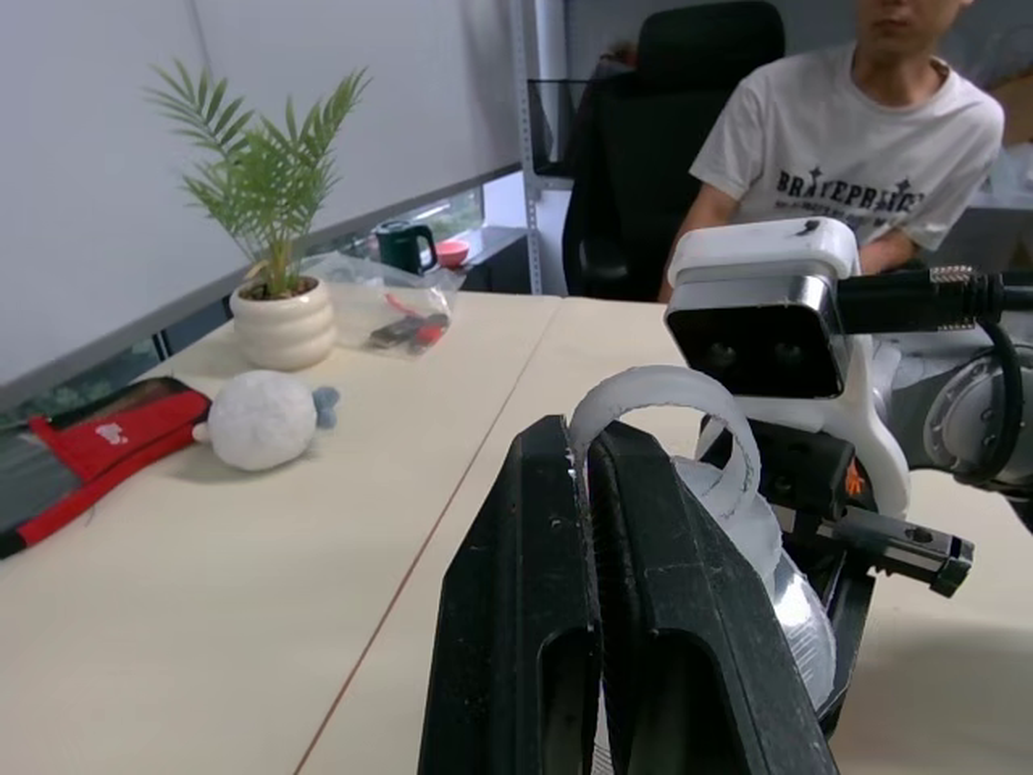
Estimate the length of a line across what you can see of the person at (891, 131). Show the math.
Physical size: about 44.4 cm
Opposite edges: (729, 99), (998, 153)
Size in the image = sqrt((998 - 729)^2 + (153 - 99)^2) = 274 px
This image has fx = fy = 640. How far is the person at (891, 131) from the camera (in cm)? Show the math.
Depth = focal length * physical size / size in the image = 640 * 44.4 / 274 = 103.7 cm
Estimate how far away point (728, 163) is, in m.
1.109
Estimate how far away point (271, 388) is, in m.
0.471
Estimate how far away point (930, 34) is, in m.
0.900
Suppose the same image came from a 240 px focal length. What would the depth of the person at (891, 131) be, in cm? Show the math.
Depth = focal length * physical size / size in the image = 240 * 44.4 / 274 = 38.9 cm
